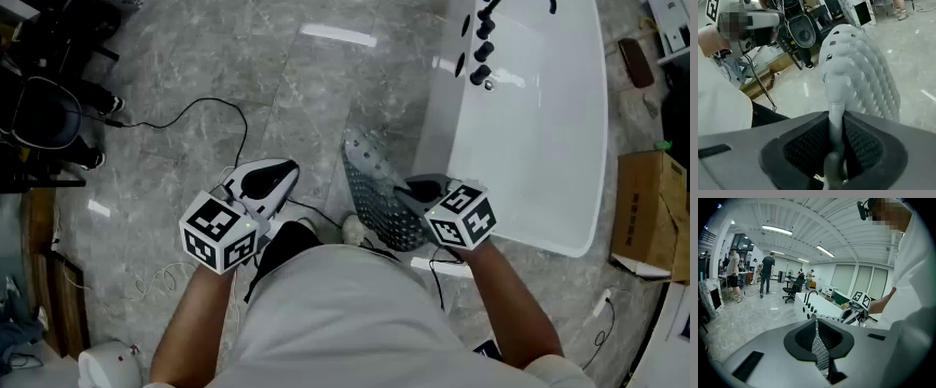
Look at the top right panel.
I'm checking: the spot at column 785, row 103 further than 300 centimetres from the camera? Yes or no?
no
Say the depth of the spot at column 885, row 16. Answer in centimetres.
191.1 centimetres
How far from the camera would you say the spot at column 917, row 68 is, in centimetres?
93.5 centimetres
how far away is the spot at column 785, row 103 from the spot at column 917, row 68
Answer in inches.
68.9 inches
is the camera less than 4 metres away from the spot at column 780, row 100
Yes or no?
yes
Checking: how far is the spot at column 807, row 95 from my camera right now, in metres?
1.624 metres
